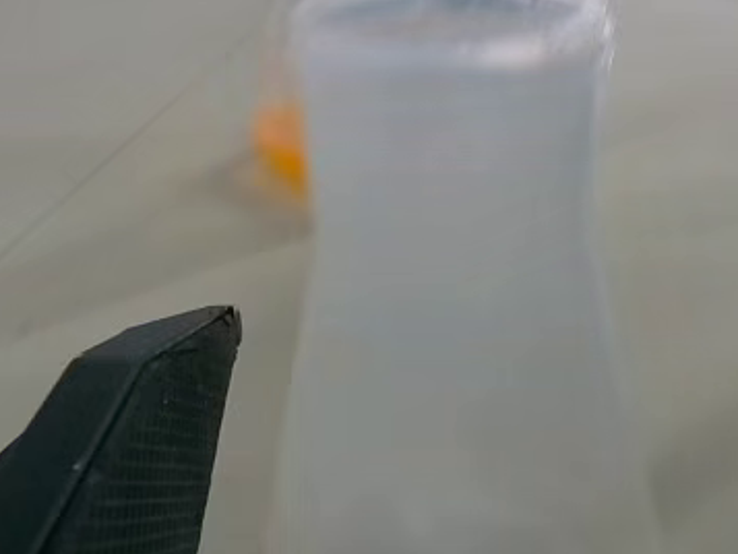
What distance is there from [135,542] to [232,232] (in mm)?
271

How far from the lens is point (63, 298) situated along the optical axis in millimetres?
309

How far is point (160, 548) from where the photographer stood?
75 mm

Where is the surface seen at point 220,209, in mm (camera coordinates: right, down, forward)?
(-62, -28, 353)

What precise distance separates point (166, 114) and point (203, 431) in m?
0.388

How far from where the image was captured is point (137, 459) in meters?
0.071

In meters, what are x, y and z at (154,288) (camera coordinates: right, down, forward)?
(-0.078, 0.004, 0.307)

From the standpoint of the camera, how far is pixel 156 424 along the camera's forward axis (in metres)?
0.075

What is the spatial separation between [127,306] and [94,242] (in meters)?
0.054

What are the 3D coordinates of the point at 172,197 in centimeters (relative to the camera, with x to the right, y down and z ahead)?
(-8.5, -3.5, 36.8)

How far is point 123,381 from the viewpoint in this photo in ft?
0.240

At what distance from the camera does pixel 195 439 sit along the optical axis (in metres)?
0.086

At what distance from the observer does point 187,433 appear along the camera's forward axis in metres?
0.083

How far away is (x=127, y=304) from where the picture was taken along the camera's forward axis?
301 millimetres

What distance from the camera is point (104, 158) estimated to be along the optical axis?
41.4 centimetres
